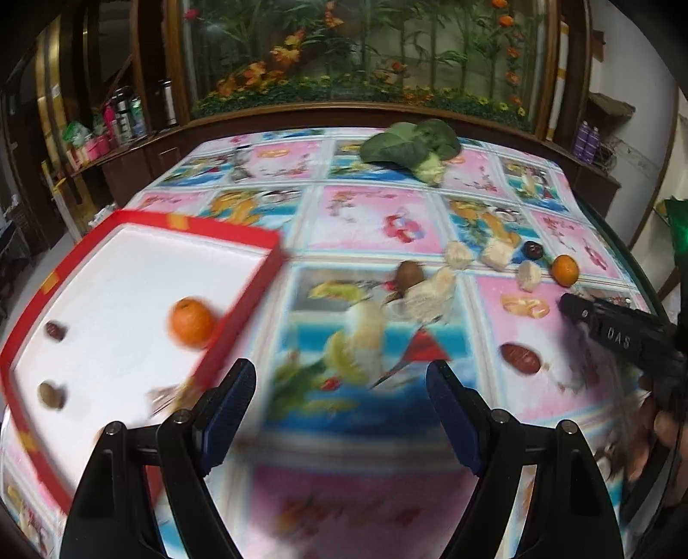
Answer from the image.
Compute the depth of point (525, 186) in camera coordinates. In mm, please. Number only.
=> 337
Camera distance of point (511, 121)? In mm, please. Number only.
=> 855
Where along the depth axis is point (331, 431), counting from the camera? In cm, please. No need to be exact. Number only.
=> 12
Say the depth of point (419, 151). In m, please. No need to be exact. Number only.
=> 0.29
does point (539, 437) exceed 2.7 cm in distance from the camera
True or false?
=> true
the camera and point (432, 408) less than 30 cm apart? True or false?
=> true
